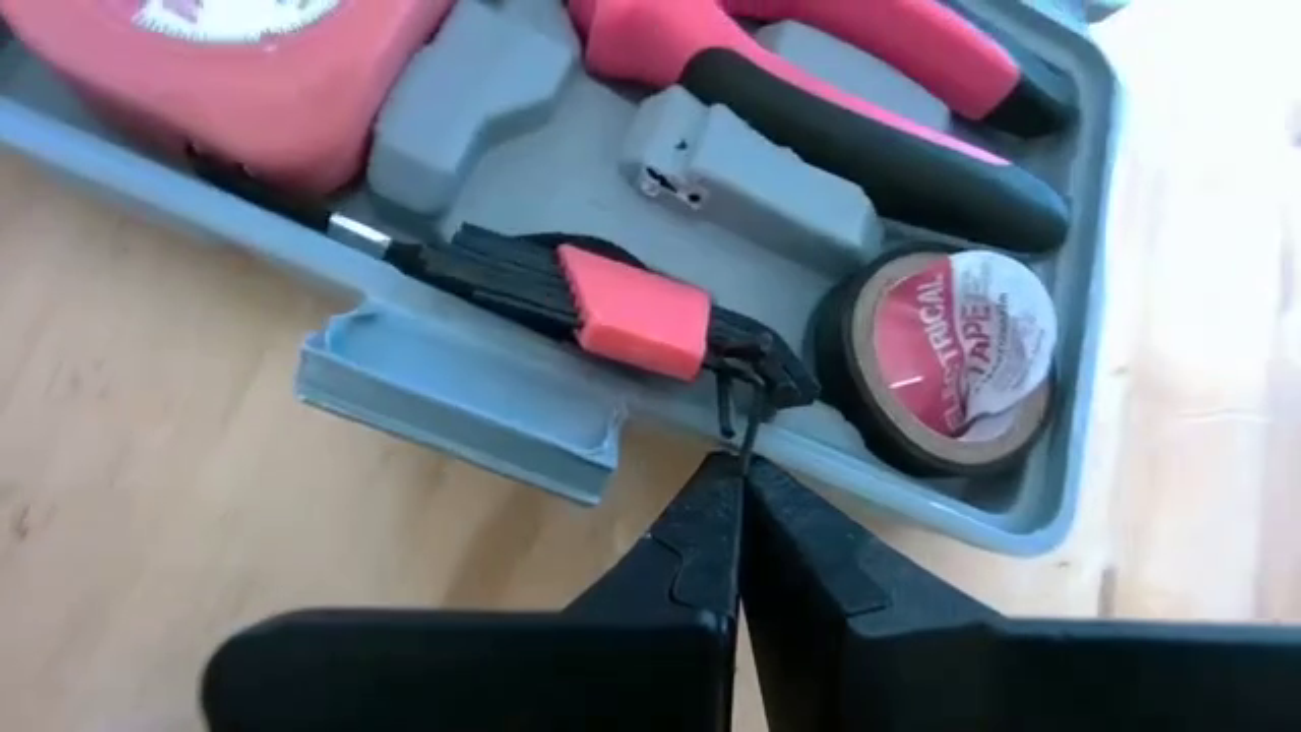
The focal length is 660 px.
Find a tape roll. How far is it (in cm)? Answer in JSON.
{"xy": [946, 348], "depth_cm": 11.6}
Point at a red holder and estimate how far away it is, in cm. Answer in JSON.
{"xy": [608, 306], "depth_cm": 9.2}
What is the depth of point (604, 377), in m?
0.099
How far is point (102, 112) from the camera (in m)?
0.097
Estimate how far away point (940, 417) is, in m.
0.113
